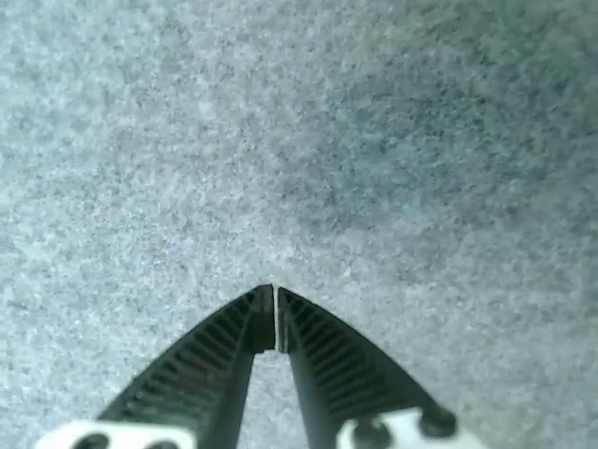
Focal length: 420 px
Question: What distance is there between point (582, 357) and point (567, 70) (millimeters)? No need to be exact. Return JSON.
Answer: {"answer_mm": 101}

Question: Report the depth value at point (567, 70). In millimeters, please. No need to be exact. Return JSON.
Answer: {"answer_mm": 127}

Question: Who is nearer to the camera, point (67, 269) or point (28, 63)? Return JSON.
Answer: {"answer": "point (28, 63)"}

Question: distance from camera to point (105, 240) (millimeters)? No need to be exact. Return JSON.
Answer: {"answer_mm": 160}

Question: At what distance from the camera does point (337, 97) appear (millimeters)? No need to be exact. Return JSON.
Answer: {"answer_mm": 136}

